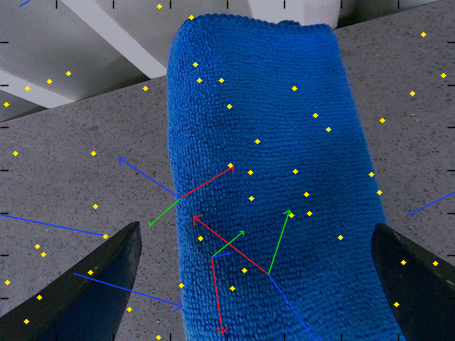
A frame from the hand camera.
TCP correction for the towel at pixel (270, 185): 1.0 cm right; 0.5 cm up
